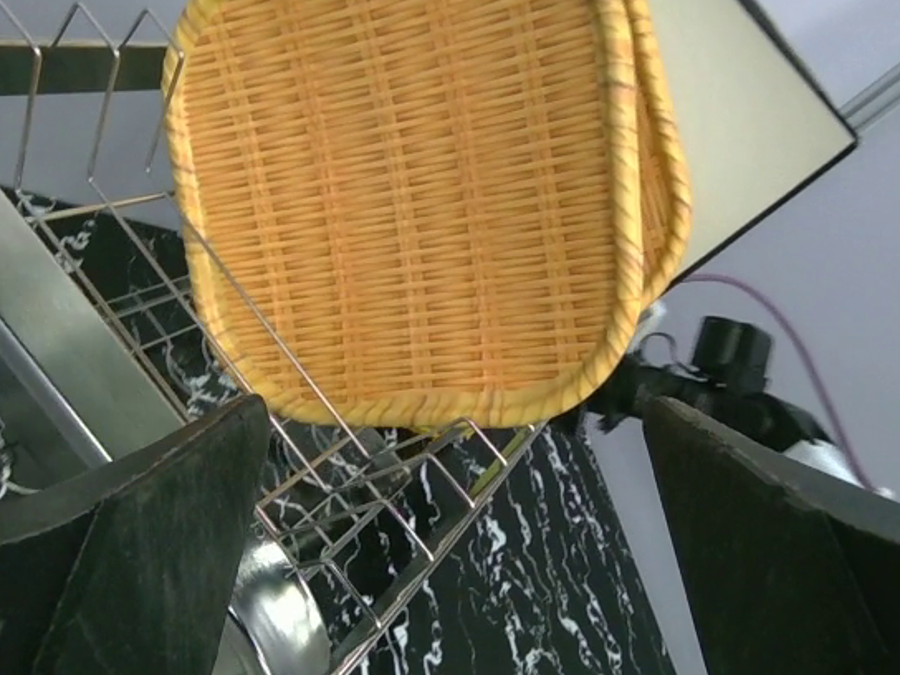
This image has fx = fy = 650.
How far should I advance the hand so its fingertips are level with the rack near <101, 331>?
Roughly 1.2 centimeters ahead of the tips.
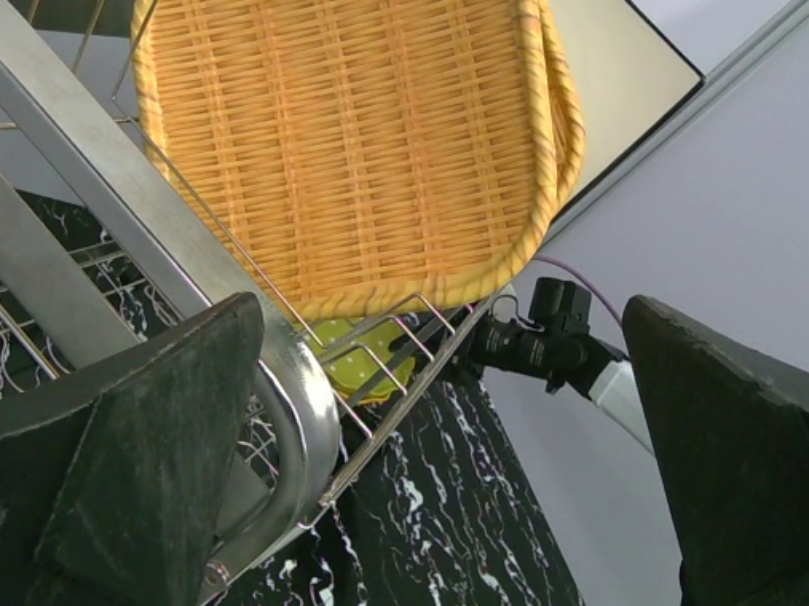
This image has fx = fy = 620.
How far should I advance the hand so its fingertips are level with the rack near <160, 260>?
Roughly 1.0 centimeters ahead of the tips.
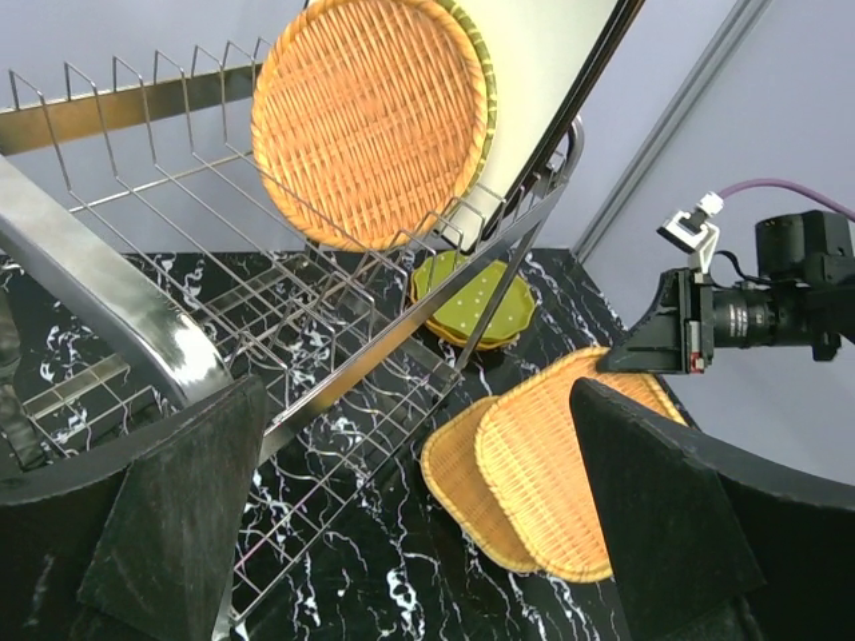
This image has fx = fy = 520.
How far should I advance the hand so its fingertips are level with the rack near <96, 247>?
Roughly 6.0 centimeters ahead of the tips.
